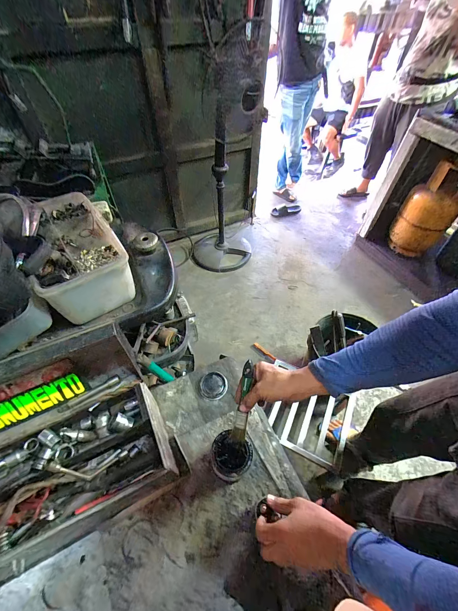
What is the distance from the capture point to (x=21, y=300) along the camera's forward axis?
1.372 ft

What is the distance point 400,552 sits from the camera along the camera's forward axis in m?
0.328

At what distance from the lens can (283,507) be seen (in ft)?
1.494

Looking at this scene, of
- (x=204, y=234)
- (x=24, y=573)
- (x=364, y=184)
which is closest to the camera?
(x=24, y=573)

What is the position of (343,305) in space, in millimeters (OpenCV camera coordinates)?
(732, 3, 1660)

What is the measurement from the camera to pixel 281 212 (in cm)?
235.1

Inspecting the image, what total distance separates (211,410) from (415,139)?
65.40 inches

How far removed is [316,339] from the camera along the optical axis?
1.177m

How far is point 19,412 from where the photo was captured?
51.3cm

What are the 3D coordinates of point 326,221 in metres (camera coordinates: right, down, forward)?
(0.881, -0.759, 2.328)

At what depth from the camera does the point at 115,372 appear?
0.579m

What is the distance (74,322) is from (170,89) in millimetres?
1379

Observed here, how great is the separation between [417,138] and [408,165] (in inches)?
6.77

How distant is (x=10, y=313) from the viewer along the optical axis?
1.366 ft

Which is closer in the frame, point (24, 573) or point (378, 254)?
point (24, 573)

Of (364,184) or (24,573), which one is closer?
(24,573)

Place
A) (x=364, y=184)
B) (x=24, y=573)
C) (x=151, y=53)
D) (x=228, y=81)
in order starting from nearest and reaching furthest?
(x=24, y=573), (x=228, y=81), (x=151, y=53), (x=364, y=184)

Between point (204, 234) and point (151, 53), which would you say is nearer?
point (151, 53)

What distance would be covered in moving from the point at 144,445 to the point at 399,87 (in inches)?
91.98

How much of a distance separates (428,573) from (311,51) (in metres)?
2.222

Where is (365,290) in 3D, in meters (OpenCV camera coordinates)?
(0.918, -0.103, 1.744)

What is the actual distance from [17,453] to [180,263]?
1.623 m

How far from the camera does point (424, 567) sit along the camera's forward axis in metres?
0.301
